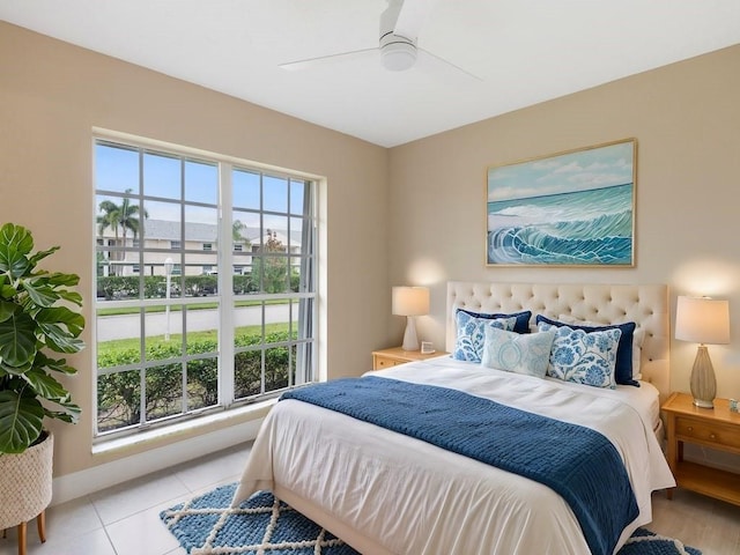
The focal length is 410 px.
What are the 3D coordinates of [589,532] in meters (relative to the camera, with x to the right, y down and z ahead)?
(0.77, 0.90, 1.44)

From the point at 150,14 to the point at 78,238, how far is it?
1385mm

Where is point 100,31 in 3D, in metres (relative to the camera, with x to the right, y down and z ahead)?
(-1.57, -1.43, 2.39)

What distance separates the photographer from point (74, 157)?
254cm

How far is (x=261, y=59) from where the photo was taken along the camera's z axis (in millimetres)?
2668

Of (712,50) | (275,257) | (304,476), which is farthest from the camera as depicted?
(275,257)

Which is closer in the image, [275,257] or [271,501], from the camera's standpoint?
[271,501]

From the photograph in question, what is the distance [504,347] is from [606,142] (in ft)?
5.61

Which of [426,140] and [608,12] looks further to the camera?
[426,140]

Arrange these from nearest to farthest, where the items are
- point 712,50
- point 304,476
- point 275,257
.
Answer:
point 304,476, point 712,50, point 275,257

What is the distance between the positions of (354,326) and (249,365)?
3.75 feet

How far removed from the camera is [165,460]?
2.92 meters

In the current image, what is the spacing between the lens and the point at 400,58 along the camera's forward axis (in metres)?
1.93

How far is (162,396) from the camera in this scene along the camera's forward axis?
3.10m

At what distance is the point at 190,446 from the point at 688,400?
342 centimetres

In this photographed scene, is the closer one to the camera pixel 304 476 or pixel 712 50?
pixel 304 476

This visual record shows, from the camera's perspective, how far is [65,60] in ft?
8.17

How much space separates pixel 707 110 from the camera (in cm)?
266

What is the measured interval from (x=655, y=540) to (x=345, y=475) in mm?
1626

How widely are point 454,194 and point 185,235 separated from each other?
245 centimetres

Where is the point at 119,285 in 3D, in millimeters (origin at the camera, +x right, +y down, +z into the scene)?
(-1744, 52, 2855)

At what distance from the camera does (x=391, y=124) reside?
3848 millimetres

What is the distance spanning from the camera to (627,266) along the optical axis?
2.99 meters
